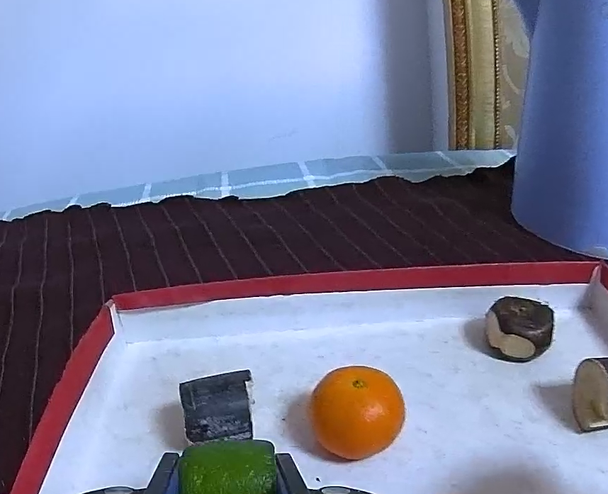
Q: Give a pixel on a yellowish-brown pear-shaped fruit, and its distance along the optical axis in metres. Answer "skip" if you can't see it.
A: skip
Q: At what distance from the camera does the spot at <365, 255> appear? I need it in metres.
A: 0.402 m
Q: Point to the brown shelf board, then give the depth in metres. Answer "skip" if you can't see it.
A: skip
Q: Locate the red-rimmed white tray and estimate the distance from the camera (metres). Answer "skip" if you can't see it.
A: <62, 407>, 0.221 m
Q: what depth is the spot at <198, 72> at
I need it in metres.
A: 0.798 m
